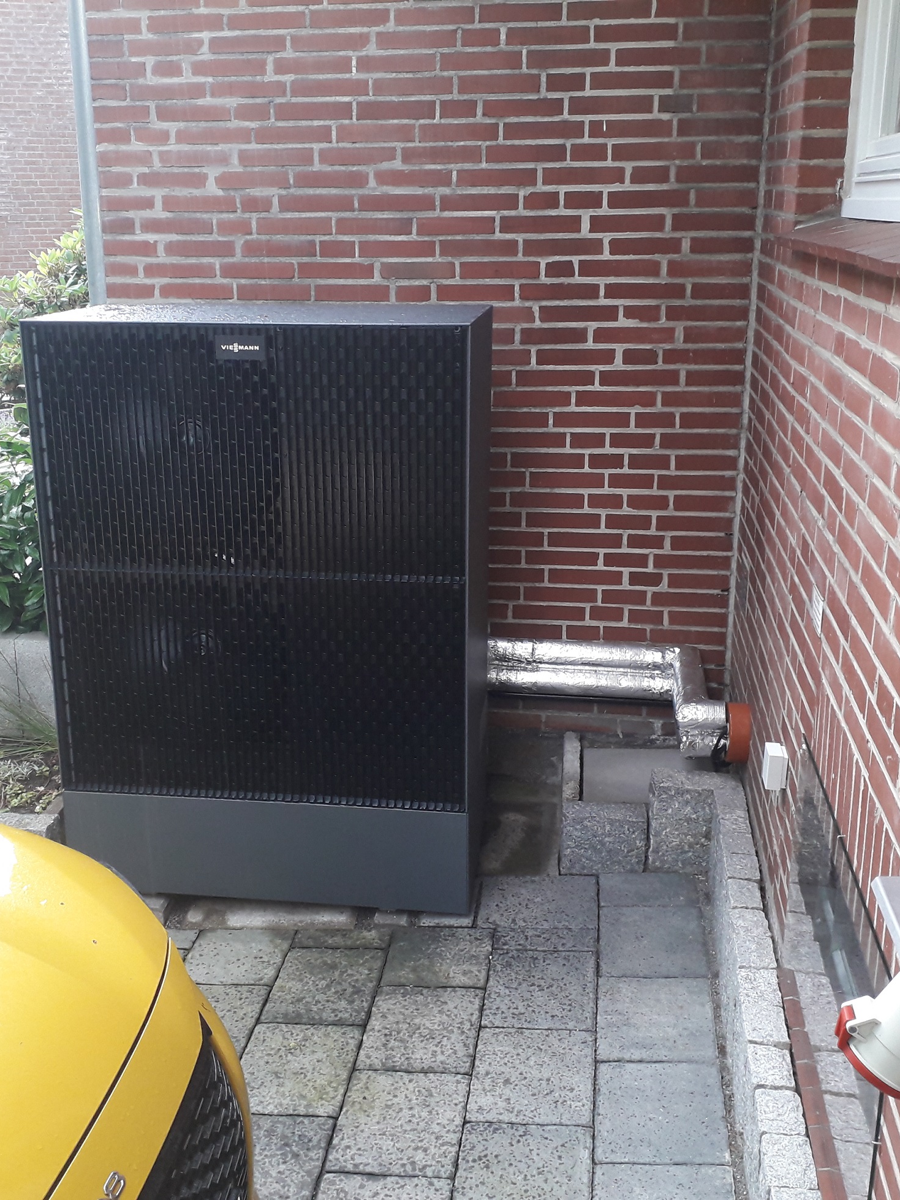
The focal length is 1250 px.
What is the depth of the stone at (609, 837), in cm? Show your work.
Edges: (561, 838), (647, 838)
Real span ~ 24.5 cm
Span in pixels = 647 - 561 = 86 px
Distance = focal length * real span / span in pixels = 1250 * 24.5 / 86 = 356.1 cm
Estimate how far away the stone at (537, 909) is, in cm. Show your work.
Edges: (478, 912), (597, 914)
Real span ~ 33.2 cm
Span in pixels = sqrt((597 - 478)**2 + (914 - 912)**2) = 119 px
Distance = focal length * real span / span in pixels = 1250 * 33.2 / 119 = 348.7 cm
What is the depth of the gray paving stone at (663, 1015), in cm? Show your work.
Edges: (597, 1019), (713, 1019)
Real span ~ 27.6 cm
Span in pixels = 713 - 597 = 116 px
Distance = focal length * real span / span in pixels = 1250 * 27.6 / 116 = 297.4 cm
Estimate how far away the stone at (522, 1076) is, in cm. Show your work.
Edges: (472, 1076), (593, 1076)
Real span ~ 26.9 cm
Span in pixels = 593 - 472 = 121 px
Distance = focal length * real span / span in pixels = 1250 * 26.9 / 121 = 277.9 cm
